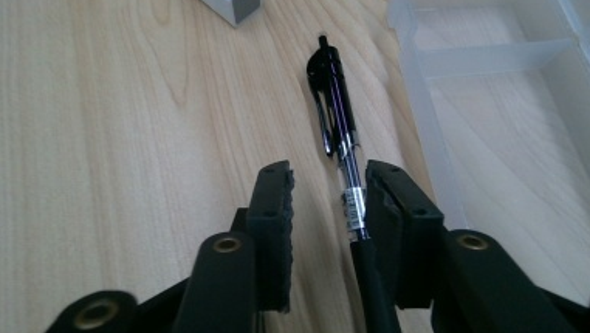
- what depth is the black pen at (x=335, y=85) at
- 14.6 cm
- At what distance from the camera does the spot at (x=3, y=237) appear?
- 12.9 cm
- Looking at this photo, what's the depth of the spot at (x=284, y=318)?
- 12.0 cm
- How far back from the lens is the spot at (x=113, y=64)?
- 15.7 cm
